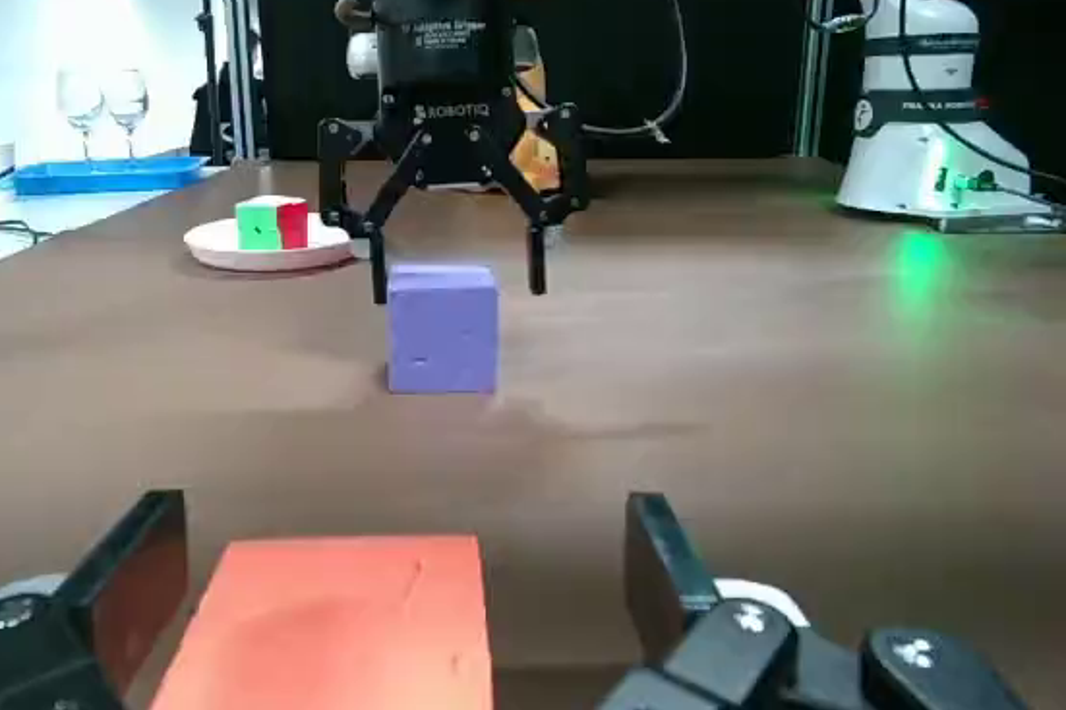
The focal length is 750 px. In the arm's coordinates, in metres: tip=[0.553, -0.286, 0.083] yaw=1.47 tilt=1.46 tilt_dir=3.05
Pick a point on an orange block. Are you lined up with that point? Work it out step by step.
Orange block: at (333, 620)
Going straight down, the gripper lands at: (415, 603)
Offset right in the image ≈ -0.018 m
Offset up in the image ≈ -0.005 m
Image right, in the arm's axes = (cos(yaw), sin(yaw)) = (cos(1.47), sin(1.47)) = (0.101, 0.995)
Image up, in the arm's axes = (-sin(yaw), cos(yaw)) = (-0.995, 0.101)
Move = offset right · image right + offset up · image up = -0.018 · (0.101, 0.995) + (-0.005) · (-0.995, 0.101) = (0.003, -0.018) m
Target = tip + move = (0.553, -0.286) + (0.003, -0.018) = (0.556, -0.304) m
Length of the move = √(0.003² + (-0.018)²) = 0.018 m
Lined up (within 0.02 m)? 0.018 < 0.02, so yes
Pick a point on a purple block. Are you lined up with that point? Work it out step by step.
Purple block: at (444, 331)
Going straight down, the gripper lands at: (415, 603)
Offset right in the image ≈ -0.002 m
Offset up in the image ≈ 0.249 m
Image right, in the arm's axes = (cos(yaw), sin(yaw)) = (cos(1.47), sin(1.47)) = (0.101, 0.995)
Image up, in the arm's axes = (-sin(yaw), cos(yaw)) = (-0.995, 0.101)
Move = offset right · image right + offset up · image up = -0.002 · (0.101, 0.995) + 0.249 · (-0.995, 0.101) = (-0.248, 0.023) m
Target = tip + move = (0.553, -0.286) + (-0.248, 0.023) = (0.305, -0.263) m
Length of the move = √((-0.248)² + 0.023²) = 0.249 m
Lined up (within 0.02 m)? 0.249 ≥ 0.02, so no
